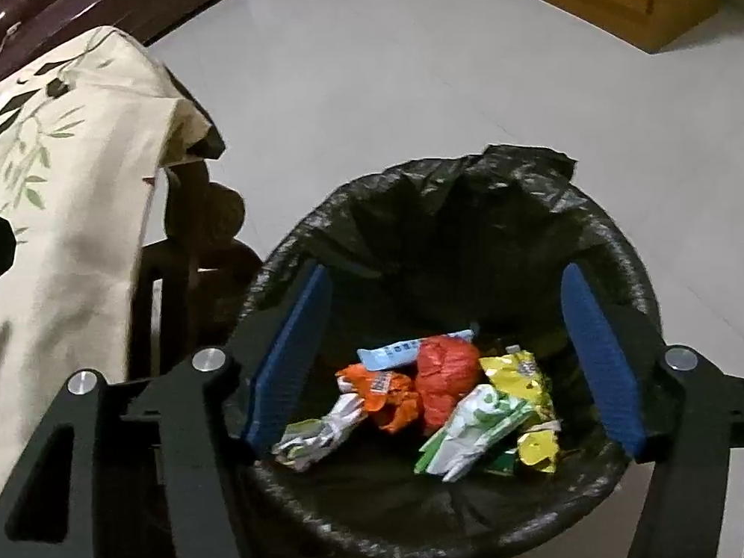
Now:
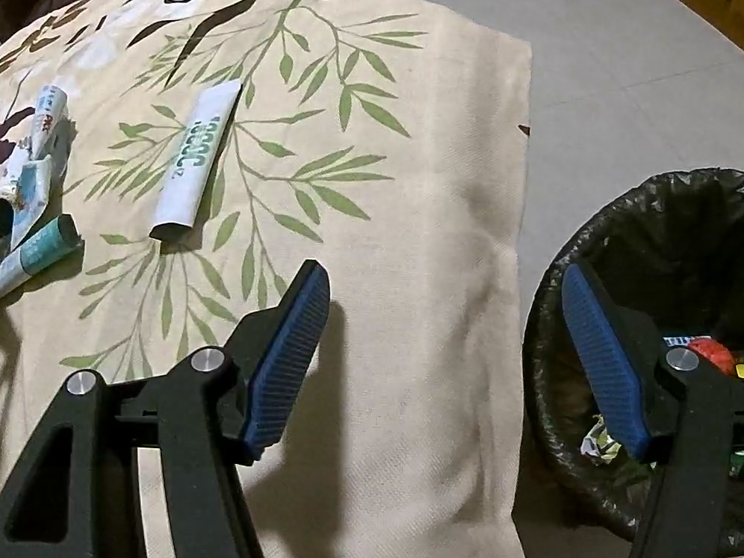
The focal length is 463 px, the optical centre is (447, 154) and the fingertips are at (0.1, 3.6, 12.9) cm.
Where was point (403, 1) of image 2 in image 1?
[83, 92]
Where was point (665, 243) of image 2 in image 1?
[361, 251]
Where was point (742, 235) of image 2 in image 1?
[453, 223]
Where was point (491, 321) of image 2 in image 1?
[90, 337]
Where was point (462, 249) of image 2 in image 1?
[57, 285]
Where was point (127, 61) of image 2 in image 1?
out of view
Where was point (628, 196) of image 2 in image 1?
[315, 213]
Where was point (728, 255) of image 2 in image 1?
[452, 244]
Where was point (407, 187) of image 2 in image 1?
[34, 246]
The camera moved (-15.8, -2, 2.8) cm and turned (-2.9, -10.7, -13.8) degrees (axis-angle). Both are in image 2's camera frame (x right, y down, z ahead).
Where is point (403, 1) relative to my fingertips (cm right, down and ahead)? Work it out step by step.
Match in image 1: (83, 92)
Lens distortion: too large to triangulate
Estimated depth ≈ 25.2 cm
Right of the camera ≈ -2.5 cm
Down from the camera ≈ -8.7 cm
Offset = (right, down, depth) − fingertips = (-2.5, -8.7, 25.2) − (0.1, 3.6, 12.9) = (-2.6, -12.3, 12.3) cm
If I closed now, would that point be between the fingertips? no
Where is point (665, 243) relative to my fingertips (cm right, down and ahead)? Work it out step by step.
Match in image 1: (361, 251)
Lens distortion: too large to triangulate
Estimated depth ≈ 28.4 cm
Right of the camera ≈ 14.8 cm
Down from the camera ≈ 6.1 cm
Offset = (right, down, depth) − fingertips = (14.8, 6.1, 28.4) − (0.1, 3.6, 12.9) = (14.7, 2.5, 15.5) cm
If I closed now, would that point be between the fingertips? no
